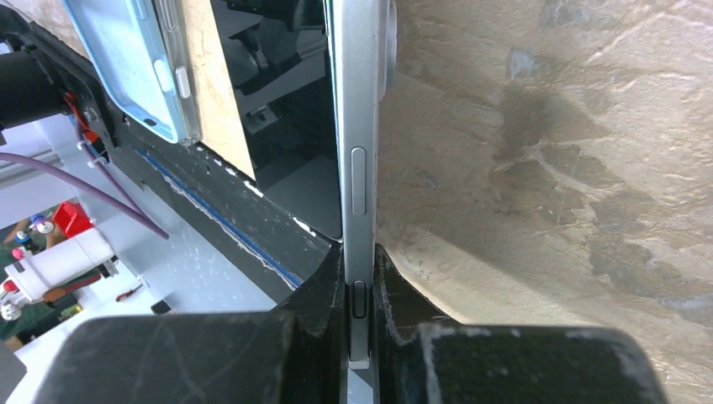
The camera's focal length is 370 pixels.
> Compute the depth of the slim silver-edged phone at (360, 20) in camera coordinates.
Roughly 2.6 in from the viewpoint.
